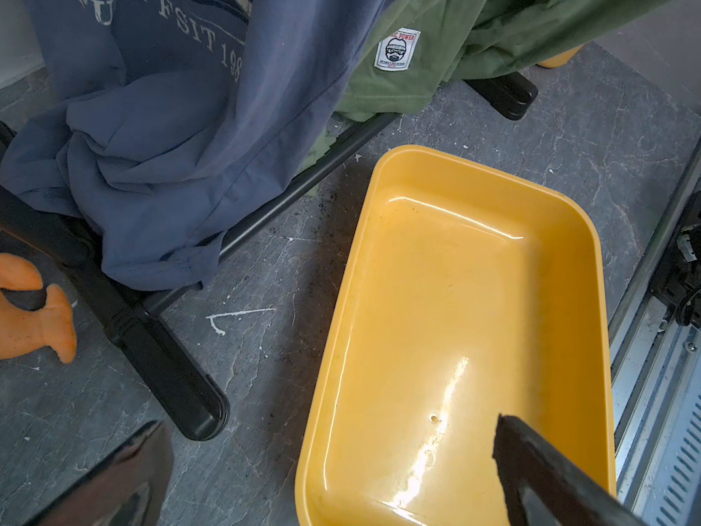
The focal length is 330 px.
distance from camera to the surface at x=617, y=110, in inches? Approx. 21.8in
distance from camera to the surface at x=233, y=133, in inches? Approx. 8.0in
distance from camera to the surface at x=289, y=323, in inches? Approx. 13.5in
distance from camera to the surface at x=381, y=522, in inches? Approx. 11.7in
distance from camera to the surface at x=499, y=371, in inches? Approx. 14.4in
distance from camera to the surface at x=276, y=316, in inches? Approx. 13.5in
